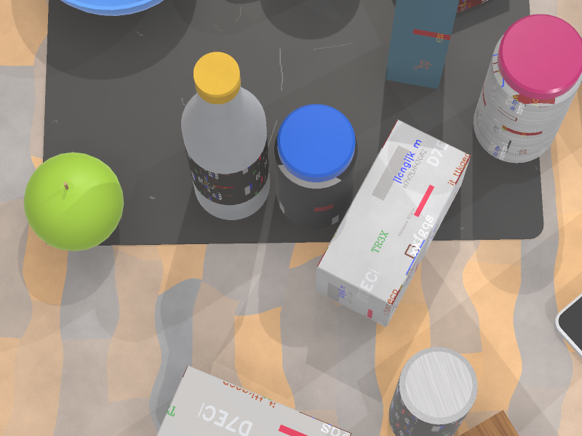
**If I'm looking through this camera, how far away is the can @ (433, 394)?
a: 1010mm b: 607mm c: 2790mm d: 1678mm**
a: 1010mm

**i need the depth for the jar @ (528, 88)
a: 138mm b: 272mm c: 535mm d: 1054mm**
d: 1054mm

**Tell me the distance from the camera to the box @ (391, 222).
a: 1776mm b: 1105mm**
b: 1105mm

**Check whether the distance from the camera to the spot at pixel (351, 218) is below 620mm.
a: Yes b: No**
b: No

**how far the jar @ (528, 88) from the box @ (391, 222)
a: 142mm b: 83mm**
a: 142mm

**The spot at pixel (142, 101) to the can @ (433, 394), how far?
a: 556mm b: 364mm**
b: 364mm

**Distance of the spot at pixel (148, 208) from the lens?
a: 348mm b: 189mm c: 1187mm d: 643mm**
c: 1187mm

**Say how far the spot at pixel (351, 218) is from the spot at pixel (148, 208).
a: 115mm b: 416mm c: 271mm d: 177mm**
d: 177mm

